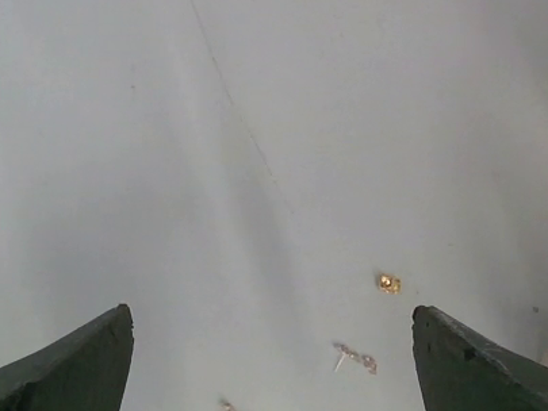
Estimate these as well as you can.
Between point (99,350) and point (337,204), the object deeper in the scene is point (337,204).
The camera is separated from point (481,46) by 13.7 in.
The camera is separated from point (25,202) by 11.6 in.
The 3D distance between point (25,202) and point (481,46) comes to 11.6 in.
